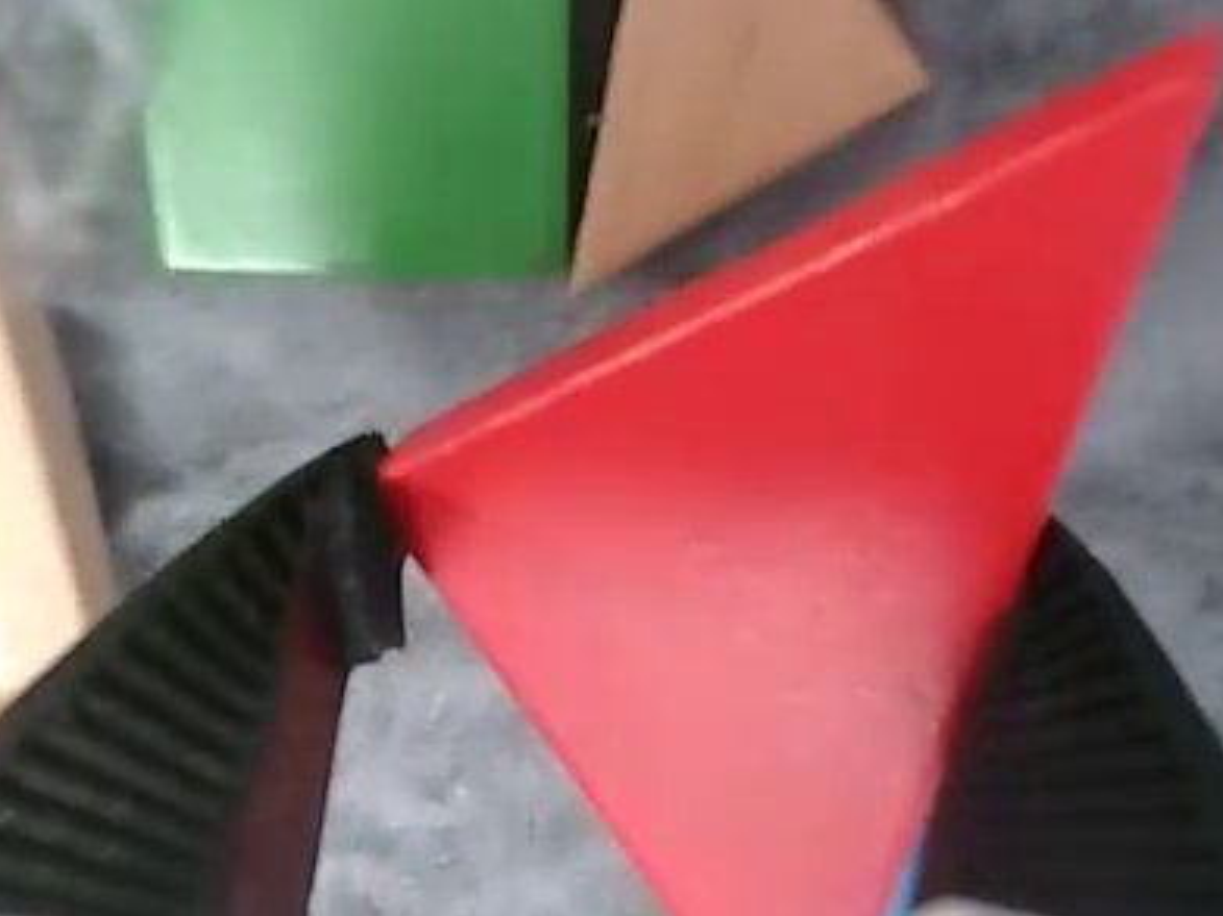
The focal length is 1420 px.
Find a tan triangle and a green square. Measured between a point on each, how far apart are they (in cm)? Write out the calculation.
Tan triangle: at (742, 64), depth ≈ 11.3 cm
Green square: at (364, 54), depth ≈ 11.2 cm
Gap in the image plane ≈ 3.0 cm
Depth gap = 11.3 - 11.2 = 0.1 cm
Distance = √(gap in the image plane² + depth gap²) = √(3.0² + 0.1²) = 3.0 cm
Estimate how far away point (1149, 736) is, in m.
0.090
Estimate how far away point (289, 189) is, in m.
0.117
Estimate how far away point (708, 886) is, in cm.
12.1
